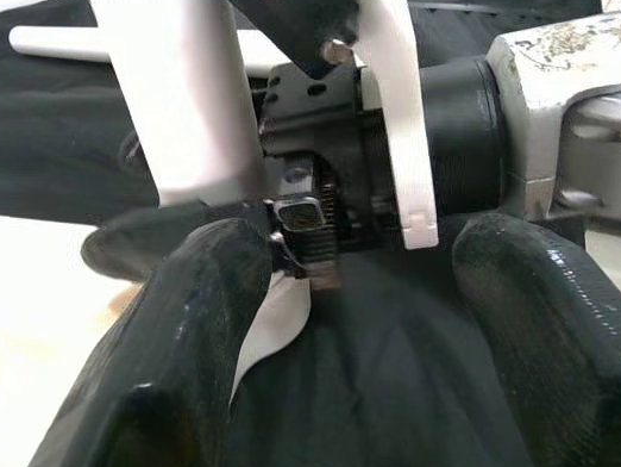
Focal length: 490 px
[request] what depth is the point at [311, 195] at
A rough figure will do.
[reply] 4 inches
[request] Judging by depth only, is the point at [350, 347] nearer to the viewer than the point at [528, 388]? Answer yes or no.
[reply] no
[request] How far off is the point at [174, 113] from whoever took this picture? A rough figure will do.
[reply] 5 inches
[request] I want the one farther from the camera, the point at [432, 332] or the point at [547, 328].
[reply] the point at [432, 332]
[request] Distance of the point at [219, 304] from the lens? A rough figure will do.
[reply] 3 inches
